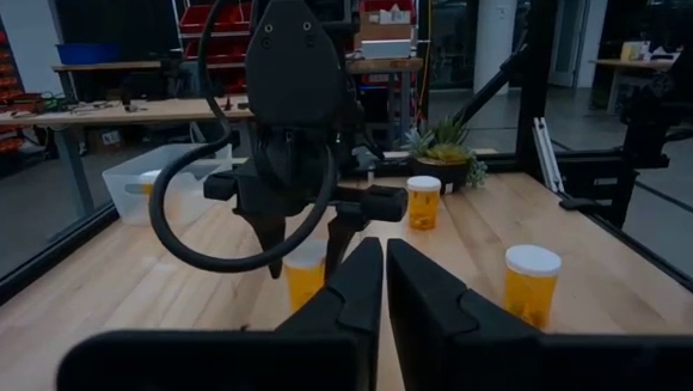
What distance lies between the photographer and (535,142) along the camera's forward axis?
2.321 feet

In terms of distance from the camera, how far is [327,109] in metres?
0.240

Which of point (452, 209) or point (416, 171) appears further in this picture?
point (416, 171)

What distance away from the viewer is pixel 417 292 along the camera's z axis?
7.4 centimetres

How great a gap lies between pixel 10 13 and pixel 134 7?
106.0 centimetres

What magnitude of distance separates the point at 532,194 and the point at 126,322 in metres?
0.607

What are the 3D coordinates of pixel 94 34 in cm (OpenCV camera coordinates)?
(-238.6, -153.1, 366.8)

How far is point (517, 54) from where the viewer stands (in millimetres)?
680

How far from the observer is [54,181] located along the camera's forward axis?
3.265m

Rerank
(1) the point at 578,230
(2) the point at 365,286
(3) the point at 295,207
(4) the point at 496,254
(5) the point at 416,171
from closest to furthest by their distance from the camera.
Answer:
1. (2) the point at 365,286
2. (3) the point at 295,207
3. (4) the point at 496,254
4. (1) the point at 578,230
5. (5) the point at 416,171

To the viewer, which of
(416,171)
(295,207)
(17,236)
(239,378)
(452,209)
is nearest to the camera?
(239,378)

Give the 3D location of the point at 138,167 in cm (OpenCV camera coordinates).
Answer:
(-34.5, -4.6, 64.4)

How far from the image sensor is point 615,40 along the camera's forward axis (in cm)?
446.0

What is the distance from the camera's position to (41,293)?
0.436 m

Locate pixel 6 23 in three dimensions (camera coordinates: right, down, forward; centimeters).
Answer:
(-308.2, -156.1, 352.8)

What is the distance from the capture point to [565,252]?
46.5cm

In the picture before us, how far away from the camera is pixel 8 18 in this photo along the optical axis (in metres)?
3.520

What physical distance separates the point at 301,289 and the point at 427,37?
3344 millimetres

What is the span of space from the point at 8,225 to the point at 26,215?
0.465ft

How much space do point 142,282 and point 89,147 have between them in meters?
3.903

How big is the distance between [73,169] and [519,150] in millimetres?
2398

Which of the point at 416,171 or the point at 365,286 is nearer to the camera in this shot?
the point at 365,286

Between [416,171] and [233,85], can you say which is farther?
[233,85]
